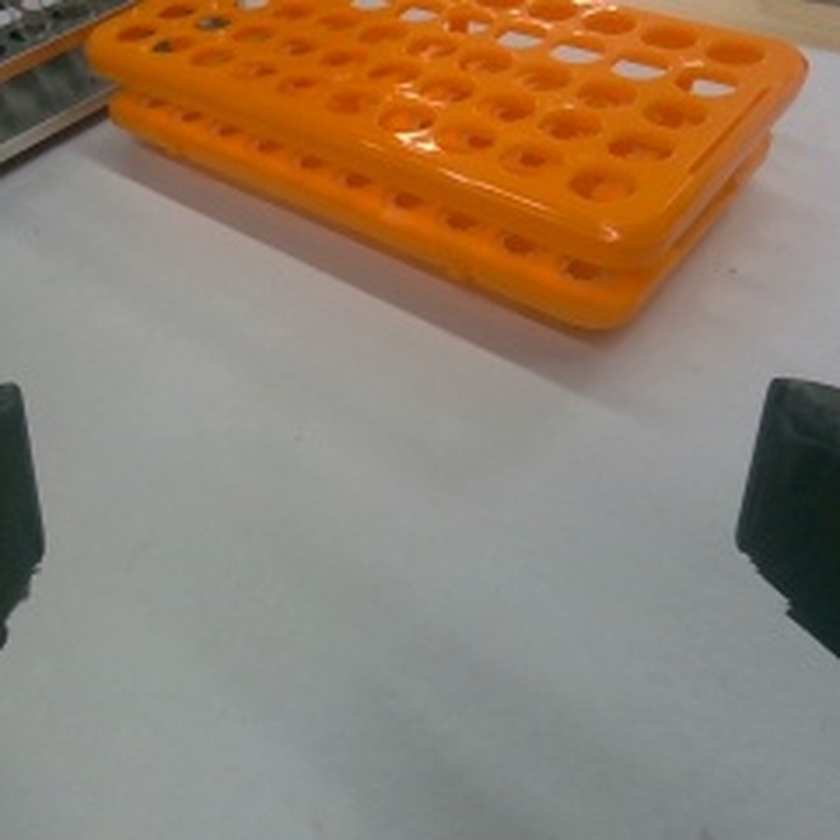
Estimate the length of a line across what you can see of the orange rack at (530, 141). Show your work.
Real size ≈ 24.2 cm
Edges: (94, 53), (733, 195)
Size in the image = √((733 - 94)² + (195 - 53)²) = 655 px
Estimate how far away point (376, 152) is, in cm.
23.6
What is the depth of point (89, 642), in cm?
18.6
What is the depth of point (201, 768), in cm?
16.5
